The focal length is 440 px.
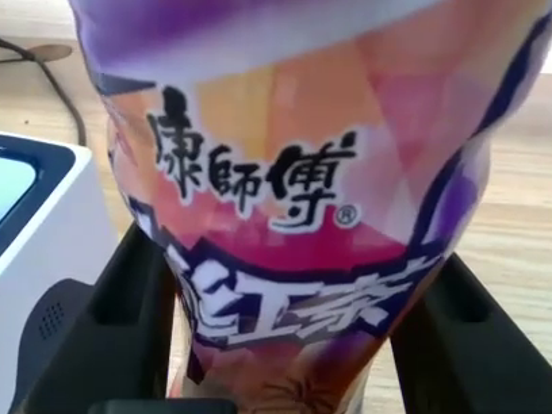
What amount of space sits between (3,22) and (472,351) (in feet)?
1.703

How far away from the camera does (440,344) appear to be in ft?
0.260

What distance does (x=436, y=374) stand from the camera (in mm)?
81

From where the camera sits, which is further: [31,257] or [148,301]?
[31,257]

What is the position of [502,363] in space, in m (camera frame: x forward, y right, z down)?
(0.076, 0.037, 0.026)

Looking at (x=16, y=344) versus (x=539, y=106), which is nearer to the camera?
(x=16, y=344)

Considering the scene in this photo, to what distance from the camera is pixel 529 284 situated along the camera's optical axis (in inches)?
9.83

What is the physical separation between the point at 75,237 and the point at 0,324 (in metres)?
0.045

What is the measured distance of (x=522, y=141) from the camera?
0.361 m

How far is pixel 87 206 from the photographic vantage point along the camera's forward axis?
17.9cm

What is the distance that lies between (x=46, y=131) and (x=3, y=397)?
0.247m

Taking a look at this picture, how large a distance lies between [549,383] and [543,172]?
0.305 meters

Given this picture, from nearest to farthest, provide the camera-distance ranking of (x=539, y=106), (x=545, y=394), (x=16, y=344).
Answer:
(x=545, y=394) < (x=16, y=344) < (x=539, y=106)

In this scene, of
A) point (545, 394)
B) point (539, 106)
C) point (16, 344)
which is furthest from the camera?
point (539, 106)

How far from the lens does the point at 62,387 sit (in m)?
0.067

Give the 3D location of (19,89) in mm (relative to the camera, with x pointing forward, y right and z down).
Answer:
(389, -233, -106)

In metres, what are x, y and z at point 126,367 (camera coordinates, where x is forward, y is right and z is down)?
(0.072, -0.025, 0.026)

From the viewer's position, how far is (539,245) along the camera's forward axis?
0.275m

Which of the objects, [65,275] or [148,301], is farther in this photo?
[65,275]

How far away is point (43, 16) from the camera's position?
17.00 inches

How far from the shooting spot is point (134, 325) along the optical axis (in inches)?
3.14

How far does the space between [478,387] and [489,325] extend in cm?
1.5
